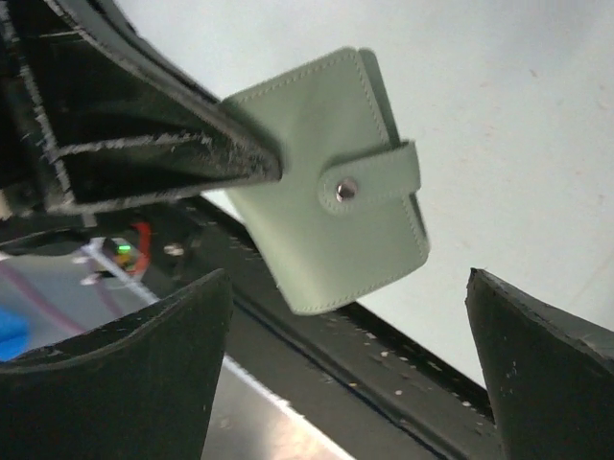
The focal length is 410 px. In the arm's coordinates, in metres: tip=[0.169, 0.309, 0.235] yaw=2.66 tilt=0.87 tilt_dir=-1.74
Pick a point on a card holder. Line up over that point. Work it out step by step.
Card holder: pixel (331, 219)
Spot straight below the gripper: (383, 261)
Error right in the image ~ -0.020 m
Error up in the image ~ 0.020 m
Image right, in the arm's axes = (cos(yaw), sin(yaw)) = (cos(2.66), sin(2.66)) = (-0.886, 0.463)
Image up, in the arm's axes = (-sin(yaw), cos(yaw)) = (-0.463, -0.886)
Move = error right * image right + error up * image up = -0.020 * (-0.886, 0.463) + 0.020 * (-0.463, -0.886) = (0.008, -0.027) m
Goal = tip + move = (0.169, 0.309) + (0.008, -0.027) = (0.177, 0.282) m
Length of the move = sqrt(0.008**2 + (-0.027)**2) = 0.028 m
Already lined up (within 0.02 m)? 0.028 >= 0.02, so no
